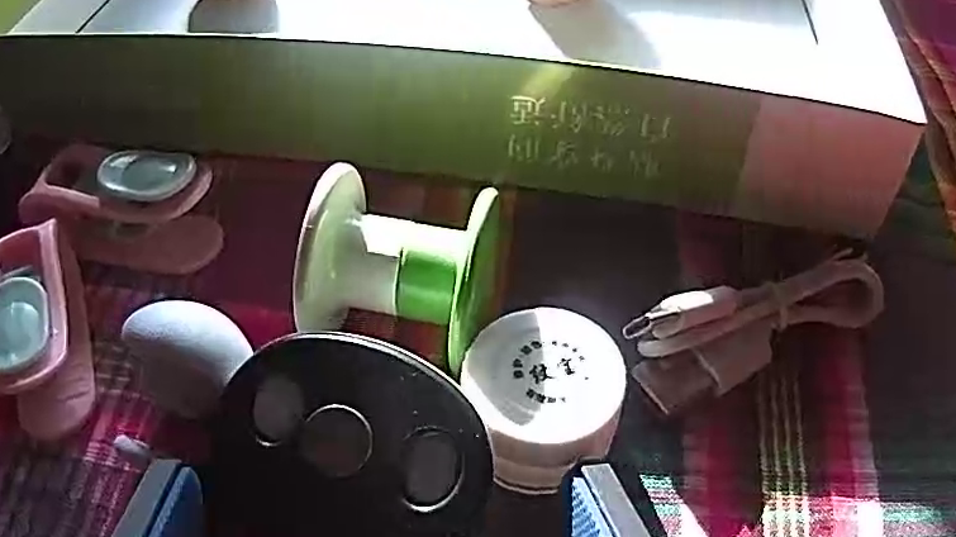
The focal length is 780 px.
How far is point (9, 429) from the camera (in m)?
0.144
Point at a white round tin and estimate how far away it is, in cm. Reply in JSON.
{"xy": [546, 375], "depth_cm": 12.0}
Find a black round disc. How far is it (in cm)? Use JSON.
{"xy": [350, 464], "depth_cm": 11.3}
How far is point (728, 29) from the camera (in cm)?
20.5
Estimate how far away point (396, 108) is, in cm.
16.2
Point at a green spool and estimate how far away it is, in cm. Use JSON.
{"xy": [398, 274], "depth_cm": 13.0}
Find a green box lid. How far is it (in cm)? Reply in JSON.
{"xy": [379, 115], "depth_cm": 16.5}
